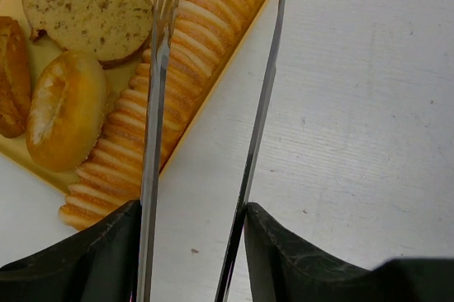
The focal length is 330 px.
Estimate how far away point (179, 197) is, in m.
0.298
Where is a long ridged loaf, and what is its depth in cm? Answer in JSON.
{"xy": [219, 1], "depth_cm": 25.4}
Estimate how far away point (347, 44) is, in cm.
28.4
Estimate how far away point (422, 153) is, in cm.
28.4
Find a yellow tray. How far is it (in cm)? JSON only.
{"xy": [2, 1], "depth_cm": 29.5}
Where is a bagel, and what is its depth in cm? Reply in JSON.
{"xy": [70, 95], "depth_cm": 23.5}
